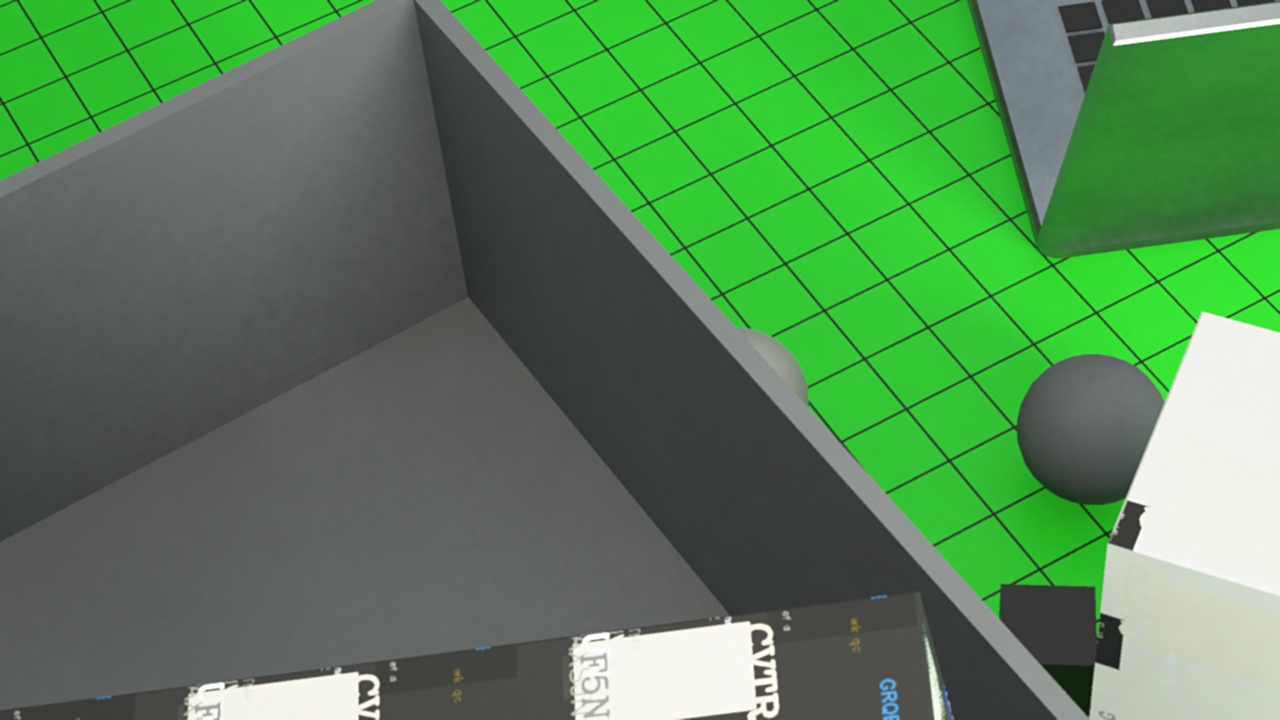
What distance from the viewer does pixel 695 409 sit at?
93.4cm

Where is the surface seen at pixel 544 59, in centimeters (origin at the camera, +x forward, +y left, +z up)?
(121.1, 4.2, 13.3)

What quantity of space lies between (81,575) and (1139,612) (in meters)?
0.422

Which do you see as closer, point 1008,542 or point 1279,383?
point 1279,383

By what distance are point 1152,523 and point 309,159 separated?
36.1 centimetres

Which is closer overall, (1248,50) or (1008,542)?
(1248,50)

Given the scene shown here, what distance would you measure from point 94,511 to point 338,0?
296 mm

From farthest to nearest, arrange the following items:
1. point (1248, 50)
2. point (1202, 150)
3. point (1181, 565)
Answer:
point (1202, 150), point (1248, 50), point (1181, 565)

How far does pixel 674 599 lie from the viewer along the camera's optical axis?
40.13 inches

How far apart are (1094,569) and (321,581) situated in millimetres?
291

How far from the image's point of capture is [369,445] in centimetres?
107.6

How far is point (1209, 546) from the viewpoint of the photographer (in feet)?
2.672

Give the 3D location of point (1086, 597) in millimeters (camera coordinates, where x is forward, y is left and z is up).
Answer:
(970, -159, -84)

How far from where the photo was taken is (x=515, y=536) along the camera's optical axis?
1.043 m

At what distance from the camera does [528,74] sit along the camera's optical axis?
47.47 inches

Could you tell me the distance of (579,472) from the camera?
106.0 cm

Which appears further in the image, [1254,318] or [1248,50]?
[1254,318]

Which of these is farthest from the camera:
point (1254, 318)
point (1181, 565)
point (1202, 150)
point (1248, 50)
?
point (1254, 318)

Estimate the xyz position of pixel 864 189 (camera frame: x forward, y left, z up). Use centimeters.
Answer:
(114.8, -9.4, 7.2)

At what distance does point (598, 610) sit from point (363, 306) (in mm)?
164

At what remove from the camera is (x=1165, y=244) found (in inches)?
43.85

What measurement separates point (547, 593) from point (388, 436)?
0.101 meters

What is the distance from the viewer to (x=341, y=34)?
984 millimetres
